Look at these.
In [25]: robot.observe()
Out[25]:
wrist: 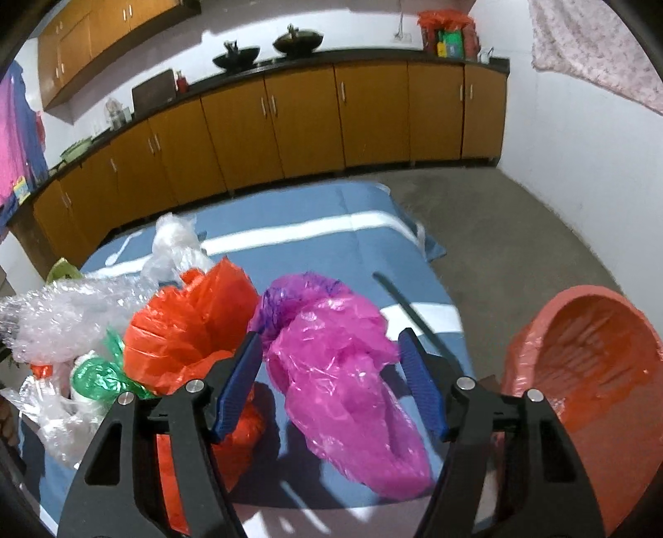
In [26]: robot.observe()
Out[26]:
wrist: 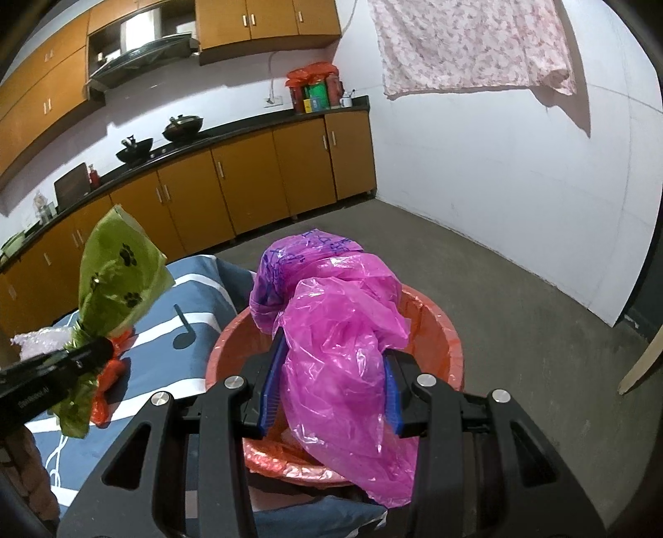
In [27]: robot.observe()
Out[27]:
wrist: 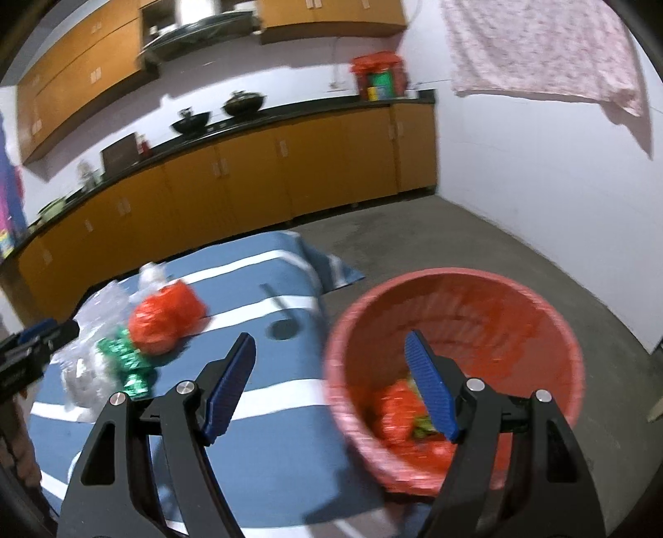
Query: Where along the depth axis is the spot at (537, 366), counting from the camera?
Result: about 21.9 centimeters
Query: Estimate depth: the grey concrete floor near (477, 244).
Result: about 122.9 centimeters
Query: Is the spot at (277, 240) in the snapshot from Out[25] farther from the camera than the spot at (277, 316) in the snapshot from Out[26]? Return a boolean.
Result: true
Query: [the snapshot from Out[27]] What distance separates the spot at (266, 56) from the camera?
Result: about 145.7 centimeters
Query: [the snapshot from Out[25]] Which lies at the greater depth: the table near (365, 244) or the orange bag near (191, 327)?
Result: the table
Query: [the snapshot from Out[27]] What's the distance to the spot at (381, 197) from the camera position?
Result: about 178.8 centimeters
